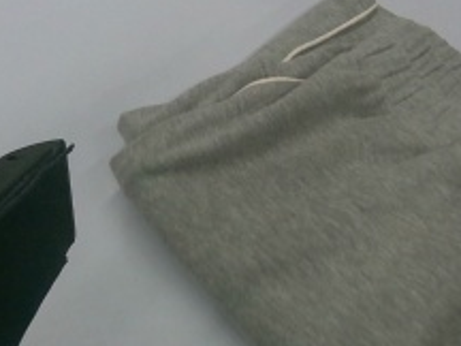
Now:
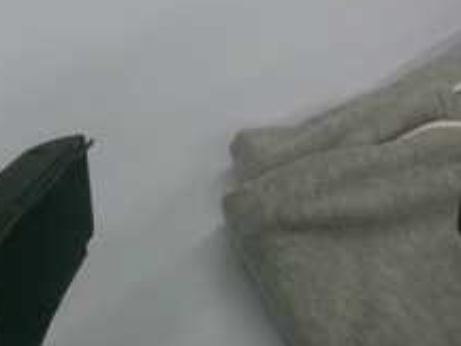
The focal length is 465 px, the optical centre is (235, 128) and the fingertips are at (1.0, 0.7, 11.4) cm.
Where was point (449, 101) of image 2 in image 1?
[268, 64]
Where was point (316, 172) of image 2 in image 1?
[167, 131]
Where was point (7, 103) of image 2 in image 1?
out of view
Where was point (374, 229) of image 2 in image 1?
[219, 164]
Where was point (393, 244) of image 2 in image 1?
[234, 172]
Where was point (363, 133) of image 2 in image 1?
[210, 98]
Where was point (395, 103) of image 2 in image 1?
[232, 73]
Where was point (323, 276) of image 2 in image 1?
[181, 202]
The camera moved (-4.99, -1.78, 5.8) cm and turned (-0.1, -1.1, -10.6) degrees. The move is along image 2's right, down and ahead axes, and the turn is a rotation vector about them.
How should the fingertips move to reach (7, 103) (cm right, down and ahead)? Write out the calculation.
In image 1: out of view, so can't triangulate
Depth ≈ 18.9 cm
Right of the camera = (x − centre x) × depth ÷ focal length = (7 − 235) × 18.9 ÷ 465 = -9.3 cm
Down from the camera = (y − centre y) × depth ÷ focal length = (103 − 128) × 18.9 ÷ 465 = -1.0 cm
From the fingertips = (right, down, depth) − fingertips = (-9.3, -1.0, 18.9) − (1.0, 0.7, 11.4) = (-10.3, -1.7, 7.5) cm
Would the fingertips close on that exact spot? no
